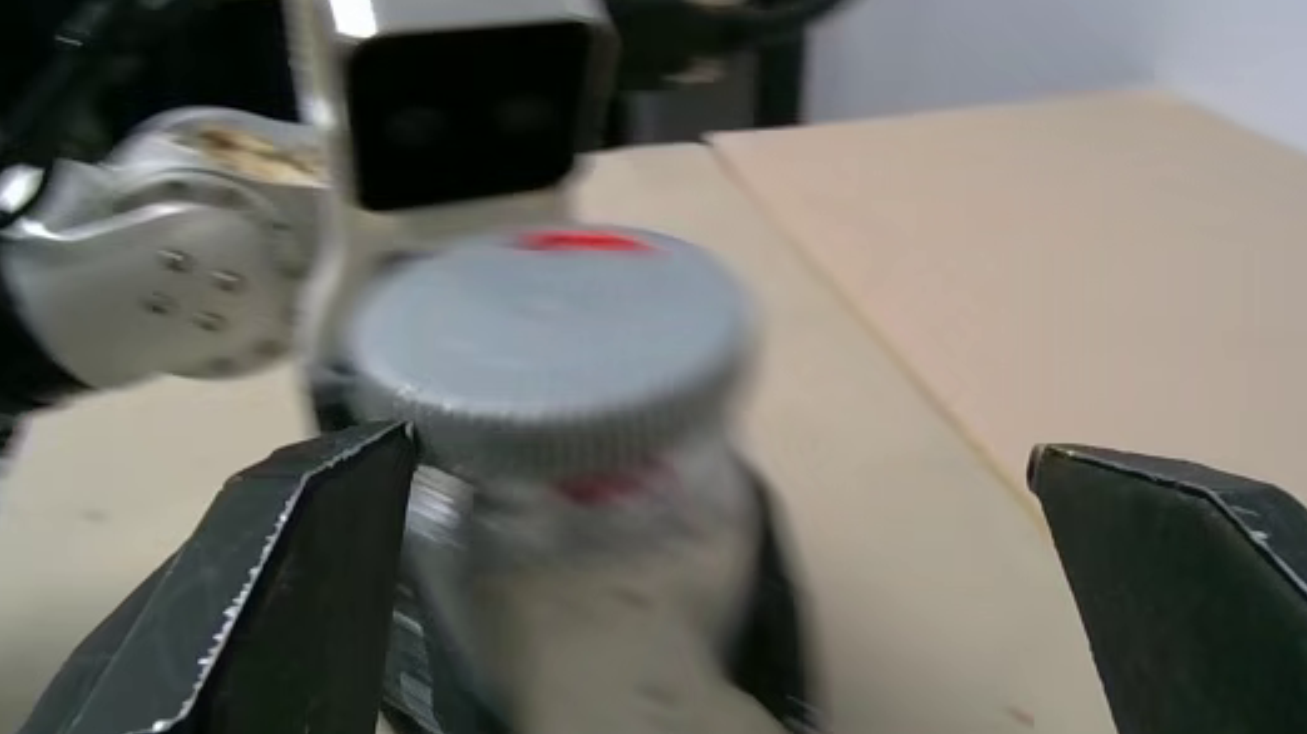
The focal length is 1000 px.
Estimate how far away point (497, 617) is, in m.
0.115
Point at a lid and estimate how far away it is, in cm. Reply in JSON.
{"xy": [542, 351], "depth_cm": 11.3}
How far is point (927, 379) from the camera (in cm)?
44.7
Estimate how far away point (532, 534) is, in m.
0.109
